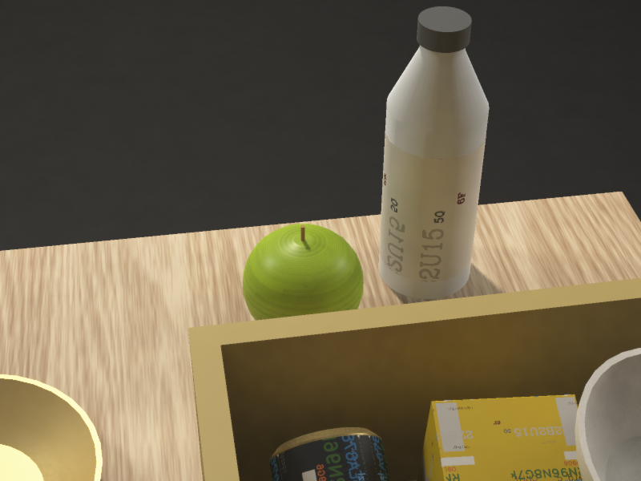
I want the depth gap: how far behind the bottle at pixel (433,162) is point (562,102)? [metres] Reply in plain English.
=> The depth offset of point (562,102) relative to the bottle at pixel (433,162) is 1.40 meters.
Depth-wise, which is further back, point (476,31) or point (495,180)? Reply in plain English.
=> Of the two, point (476,31) and point (495,180), the farther is point (476,31).
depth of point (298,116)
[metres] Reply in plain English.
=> The z-distance from the camera to point (298,116) is 2.02 meters.
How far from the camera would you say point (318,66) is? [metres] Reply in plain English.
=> The distance between the lens and point (318,66) is 2.15 meters.
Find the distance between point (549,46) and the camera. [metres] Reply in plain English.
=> Point (549,46) lies at roughly 2.21 meters from the camera.
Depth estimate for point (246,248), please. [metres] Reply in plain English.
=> Along the camera's viewing axis, point (246,248) is 0.76 meters out.
